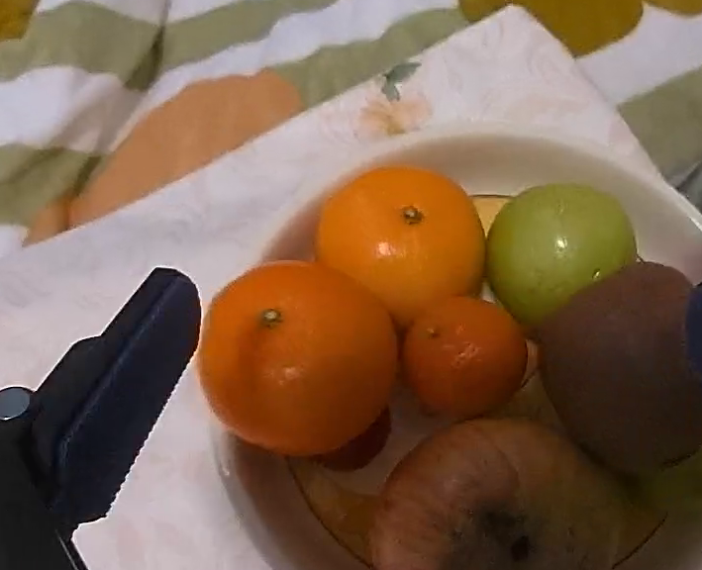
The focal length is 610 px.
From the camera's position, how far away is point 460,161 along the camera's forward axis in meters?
0.229

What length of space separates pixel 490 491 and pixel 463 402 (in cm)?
3.3

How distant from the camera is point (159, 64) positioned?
50.7 centimetres

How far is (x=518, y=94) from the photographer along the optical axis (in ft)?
0.859

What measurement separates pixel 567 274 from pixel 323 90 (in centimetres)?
29.4

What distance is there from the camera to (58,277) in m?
0.244

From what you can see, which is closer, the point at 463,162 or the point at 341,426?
the point at 341,426

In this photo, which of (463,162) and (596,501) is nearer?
(596,501)

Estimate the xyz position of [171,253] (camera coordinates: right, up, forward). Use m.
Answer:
(-0.074, 0.010, 0.247)

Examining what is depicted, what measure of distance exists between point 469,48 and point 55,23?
357mm

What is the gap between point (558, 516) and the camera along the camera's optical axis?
0.485 feet

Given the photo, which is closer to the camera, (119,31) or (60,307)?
(60,307)

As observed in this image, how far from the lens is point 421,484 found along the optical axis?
15.6 centimetres

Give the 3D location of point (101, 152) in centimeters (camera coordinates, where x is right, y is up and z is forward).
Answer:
(-20.2, 9.3, 45.4)

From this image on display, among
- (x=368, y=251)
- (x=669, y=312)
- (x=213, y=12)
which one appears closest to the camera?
(x=669, y=312)

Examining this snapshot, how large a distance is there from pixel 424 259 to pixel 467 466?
0.223ft

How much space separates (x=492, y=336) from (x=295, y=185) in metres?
0.124

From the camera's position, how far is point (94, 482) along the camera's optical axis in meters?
0.083

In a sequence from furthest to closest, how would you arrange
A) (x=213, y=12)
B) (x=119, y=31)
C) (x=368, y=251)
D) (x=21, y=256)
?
(x=213, y=12), (x=119, y=31), (x=21, y=256), (x=368, y=251)

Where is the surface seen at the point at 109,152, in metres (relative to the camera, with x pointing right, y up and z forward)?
(-0.196, 0.094, 0.456)

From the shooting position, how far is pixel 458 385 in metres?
0.173

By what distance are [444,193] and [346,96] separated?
0.336 feet

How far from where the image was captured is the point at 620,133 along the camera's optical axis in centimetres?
25.0
